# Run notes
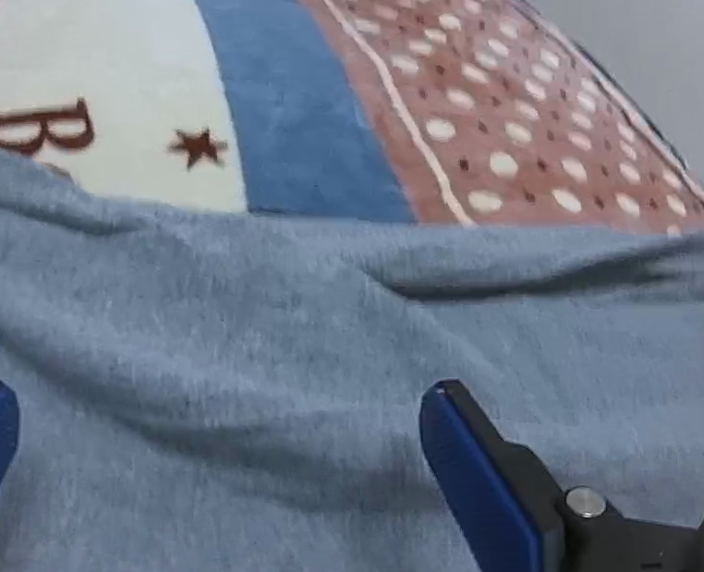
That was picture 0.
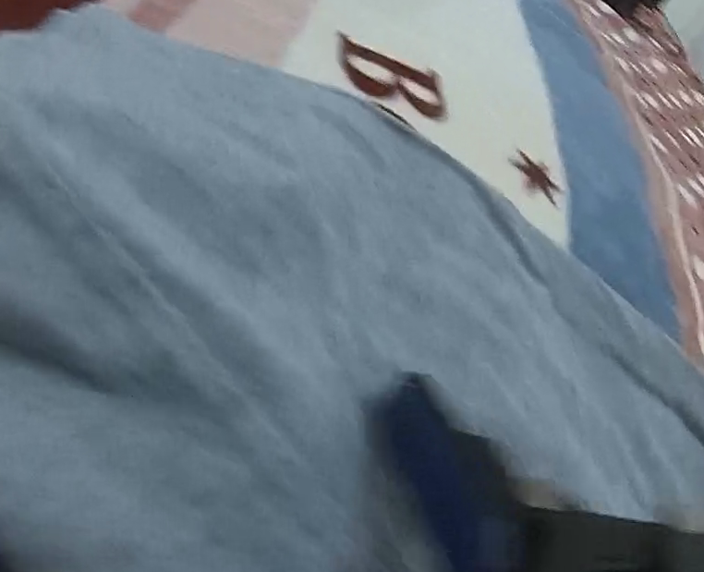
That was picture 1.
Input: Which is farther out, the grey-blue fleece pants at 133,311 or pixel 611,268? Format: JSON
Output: {"value": "pixel 611,268"}
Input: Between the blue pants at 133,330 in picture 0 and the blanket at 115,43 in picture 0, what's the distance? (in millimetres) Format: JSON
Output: {"value_mm": 211}
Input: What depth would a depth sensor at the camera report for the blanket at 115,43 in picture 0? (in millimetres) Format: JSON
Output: {"value_mm": 284}
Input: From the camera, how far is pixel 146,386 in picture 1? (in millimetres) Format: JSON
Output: {"value_mm": 98}
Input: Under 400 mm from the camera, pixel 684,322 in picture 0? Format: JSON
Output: {"value": true}
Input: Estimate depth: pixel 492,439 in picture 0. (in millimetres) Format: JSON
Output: {"value_mm": 100}
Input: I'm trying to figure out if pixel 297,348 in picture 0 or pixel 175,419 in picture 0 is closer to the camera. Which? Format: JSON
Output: {"value": "pixel 175,419 in picture 0"}
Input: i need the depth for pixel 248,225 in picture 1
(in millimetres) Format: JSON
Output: {"value_mm": 121}
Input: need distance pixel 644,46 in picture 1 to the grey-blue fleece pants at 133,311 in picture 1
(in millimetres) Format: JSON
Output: {"value_mm": 644}
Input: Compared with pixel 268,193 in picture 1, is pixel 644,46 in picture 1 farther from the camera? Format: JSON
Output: {"value": true}
